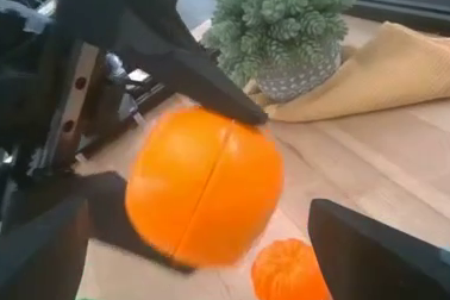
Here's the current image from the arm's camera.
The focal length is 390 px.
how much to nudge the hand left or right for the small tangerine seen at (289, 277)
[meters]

Something like 0.067 m right.

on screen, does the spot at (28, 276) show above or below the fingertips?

The spot at (28, 276) appears below the fingertips in the photo.

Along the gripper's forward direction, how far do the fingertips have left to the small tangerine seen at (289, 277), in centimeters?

Still 10.8 cm.

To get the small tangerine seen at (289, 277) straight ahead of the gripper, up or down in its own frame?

Move the gripper down.

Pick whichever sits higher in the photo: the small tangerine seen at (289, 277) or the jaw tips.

The jaw tips are higher in the photo.

